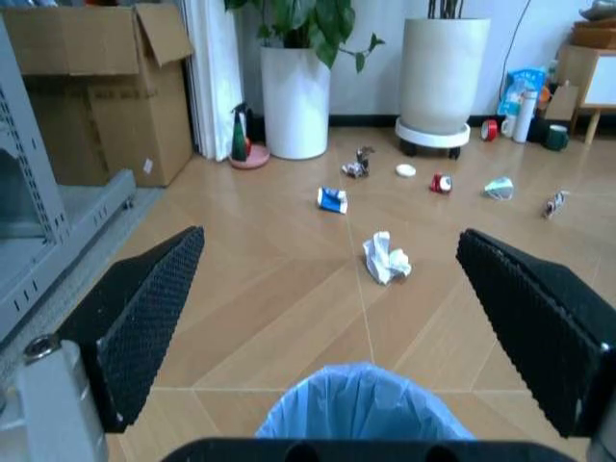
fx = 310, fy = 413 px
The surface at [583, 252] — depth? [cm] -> Looks like 103 cm.
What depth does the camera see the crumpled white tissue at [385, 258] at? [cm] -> It's roughly 92 cm from the lens.
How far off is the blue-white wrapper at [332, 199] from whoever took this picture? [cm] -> It's 122 cm away.
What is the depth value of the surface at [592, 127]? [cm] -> Estimated at 180 cm.
